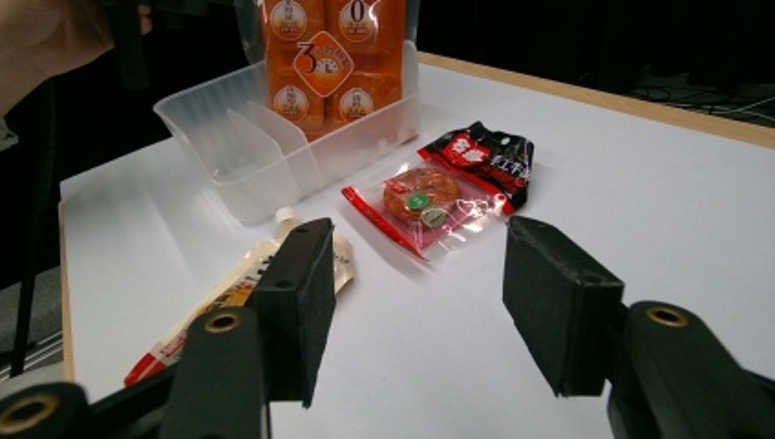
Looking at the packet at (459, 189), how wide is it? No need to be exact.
15 cm
